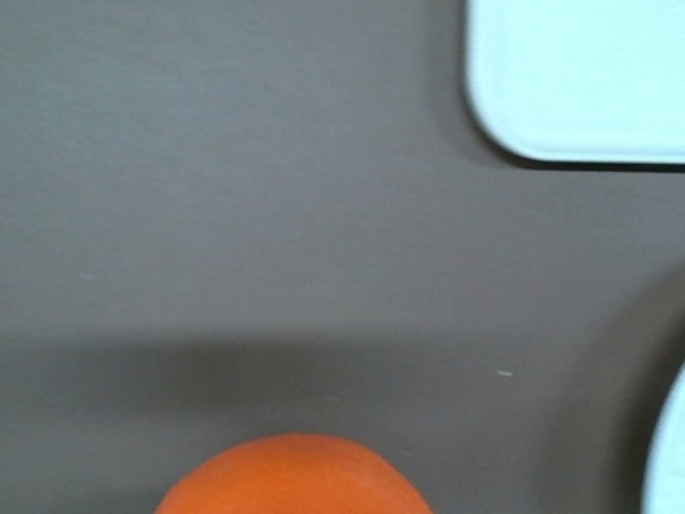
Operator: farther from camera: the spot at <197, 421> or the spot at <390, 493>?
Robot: The spot at <197, 421>
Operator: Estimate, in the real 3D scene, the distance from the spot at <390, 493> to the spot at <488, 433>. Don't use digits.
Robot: Six inches
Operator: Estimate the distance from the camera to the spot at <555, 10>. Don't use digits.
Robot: Eleven inches
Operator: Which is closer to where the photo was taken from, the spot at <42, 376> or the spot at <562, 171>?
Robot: The spot at <42, 376>
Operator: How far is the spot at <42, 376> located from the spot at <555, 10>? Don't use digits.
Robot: Ten inches
